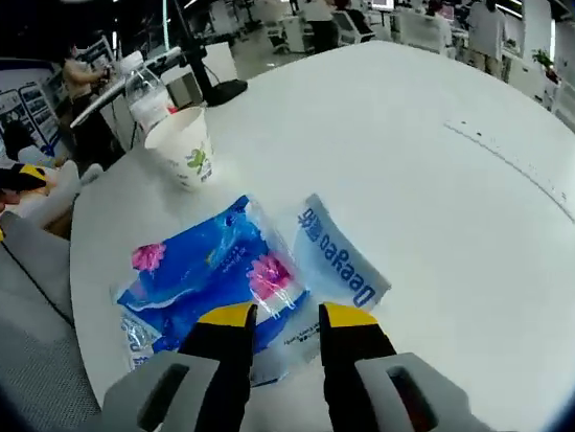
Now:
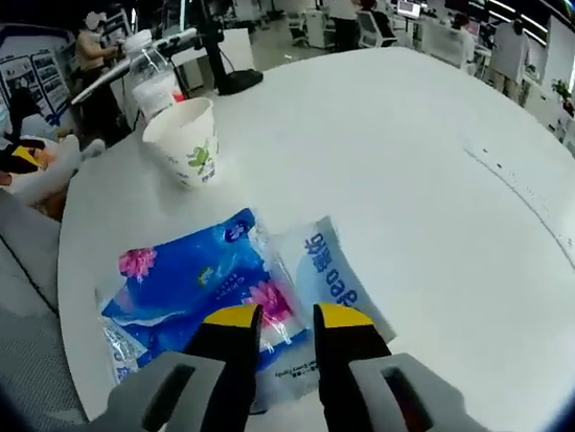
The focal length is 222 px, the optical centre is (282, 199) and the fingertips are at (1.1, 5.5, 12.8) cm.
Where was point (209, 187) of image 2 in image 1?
[208, 186]
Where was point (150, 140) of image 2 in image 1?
[151, 147]
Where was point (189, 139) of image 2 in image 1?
[187, 143]
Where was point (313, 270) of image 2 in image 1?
[307, 241]
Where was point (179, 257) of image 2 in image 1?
[186, 246]
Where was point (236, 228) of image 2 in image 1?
[236, 214]
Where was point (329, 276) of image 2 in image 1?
[322, 242]
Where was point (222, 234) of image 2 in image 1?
[223, 221]
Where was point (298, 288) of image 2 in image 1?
[296, 257]
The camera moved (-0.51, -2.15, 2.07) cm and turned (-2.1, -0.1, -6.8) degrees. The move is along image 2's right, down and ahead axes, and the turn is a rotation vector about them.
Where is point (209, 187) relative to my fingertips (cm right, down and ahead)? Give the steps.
In image 1: (208, 186)
Lens distortion: small
Without the rotation = (208, 186) rotated by (2.1, 0.1, 6.8) degrees = (211, 169)
Shift in y = 169 - 187 = -18 px
Pixels from centre = 169 - 199 = -30 px
Depth = (focal length · move down - pixels from centre · move ahead) / shift = (222 · (-2.15) - (-30) · 2.07) / (-18) = (-477.3 - (-62.1)) / (-18) = -415.2 / (-18) = 23.1 cm
Right of the camera ≈ -7.9 cm
Down from the camera ≈ -1.3 cm
Offset = (right, down, depth) - fingertips = (-7.9, -1.3, 23.1) - (1.1, 5.5, 12.8) = (-9.0, -6.8, 10.3) cm
If I closed now, would that point be between the fingertips? no
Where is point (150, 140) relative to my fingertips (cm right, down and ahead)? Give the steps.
In image 1: (151, 147)
Lens distortion: too large to triangulate
Depth by eye ≈ 16.6 cm
Right of the camera ≈ -11.7 cm
Down from the camera ≈ -5.2 cm
Offset = (right, down, depth) - fingertips = (-11.7, -5.2, 16.6) - (1.1, 5.5, 12.8) = (-12.8, -10.7, 3.8) cm
If I closed now, would that point be between the fingertips? no
